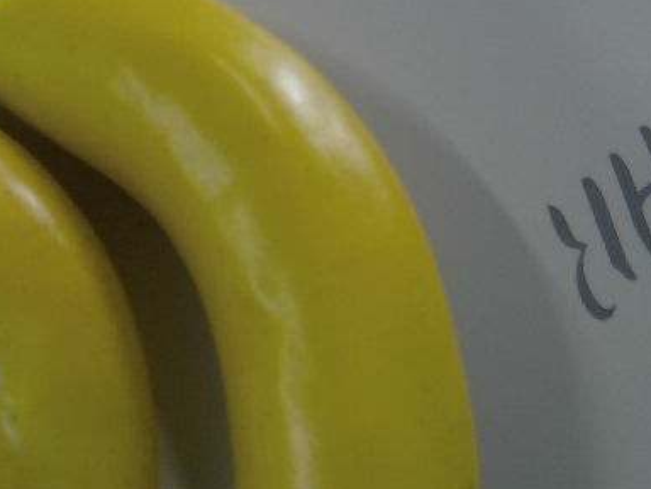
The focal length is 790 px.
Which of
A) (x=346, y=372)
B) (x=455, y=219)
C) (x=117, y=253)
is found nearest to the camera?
(x=346, y=372)

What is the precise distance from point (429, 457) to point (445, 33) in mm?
106

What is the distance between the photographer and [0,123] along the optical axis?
0.473 feet

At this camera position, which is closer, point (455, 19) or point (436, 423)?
point (436, 423)

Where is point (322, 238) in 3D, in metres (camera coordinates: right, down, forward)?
(0.000, -0.001, 0.113)

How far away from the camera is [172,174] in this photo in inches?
4.66

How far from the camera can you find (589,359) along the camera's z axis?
187 millimetres

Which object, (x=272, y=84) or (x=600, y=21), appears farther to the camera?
(x=600, y=21)

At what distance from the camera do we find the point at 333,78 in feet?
0.573

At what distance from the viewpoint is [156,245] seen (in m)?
0.159

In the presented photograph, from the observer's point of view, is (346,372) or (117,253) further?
(117,253)

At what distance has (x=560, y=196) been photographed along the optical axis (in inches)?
7.39

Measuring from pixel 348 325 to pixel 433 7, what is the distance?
99 mm

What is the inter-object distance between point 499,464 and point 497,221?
0.054m

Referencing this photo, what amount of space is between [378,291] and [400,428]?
0.063 ft

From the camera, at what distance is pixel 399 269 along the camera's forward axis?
0.117 m

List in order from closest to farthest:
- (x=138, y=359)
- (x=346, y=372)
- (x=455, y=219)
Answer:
(x=346, y=372) → (x=138, y=359) → (x=455, y=219)

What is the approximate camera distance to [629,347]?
19.0 cm

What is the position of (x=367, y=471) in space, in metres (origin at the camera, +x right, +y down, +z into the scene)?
(0.006, 0.031, 0.108)

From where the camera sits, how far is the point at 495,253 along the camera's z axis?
18.3 centimetres

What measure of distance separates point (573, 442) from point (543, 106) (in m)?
0.078

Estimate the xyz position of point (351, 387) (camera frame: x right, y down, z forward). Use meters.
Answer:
(0.004, 0.020, 0.110)

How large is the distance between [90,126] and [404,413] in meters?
0.065
